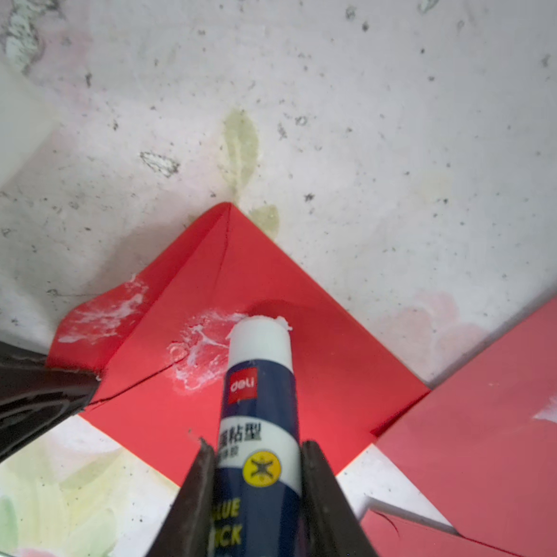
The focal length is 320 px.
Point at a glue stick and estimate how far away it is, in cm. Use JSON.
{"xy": [256, 542], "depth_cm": 6.5}
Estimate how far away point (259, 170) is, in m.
0.120
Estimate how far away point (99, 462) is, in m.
0.152
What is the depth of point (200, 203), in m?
0.124
